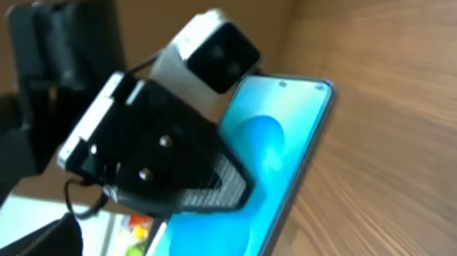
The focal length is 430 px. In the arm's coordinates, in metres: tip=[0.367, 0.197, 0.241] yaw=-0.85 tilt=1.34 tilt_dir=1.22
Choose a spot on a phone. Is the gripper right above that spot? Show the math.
Phone: pixel (226, 231)
Going straight down, the gripper lands: right of the picture
Gap right in the picture ≈ -0.110 m
Gap up in the picture ≈ 0.032 m
Picture right, in the arm's axes = (cos(yaw), sin(yaw)) = (cos(-0.85), sin(-0.85)) = (0.660, -0.751)
Picture up, in the arm's axes = (-sin(yaw), cos(yaw)) = (0.751, 0.660)
Move = gap right × picture right + gap up × picture up = -0.110 × (0.660, -0.751) + 0.032 × (0.751, 0.660) = (-0.049, 0.104) m
Goal = tip + move = (0.367, 0.197) + (-0.049, 0.104) = (0.318, 0.301) m
Length of the move = √((-0.049)² + 0.104²) = 0.115 m
Lined up (within 0.02 m)? 0.115 ≥ 0.02, so no
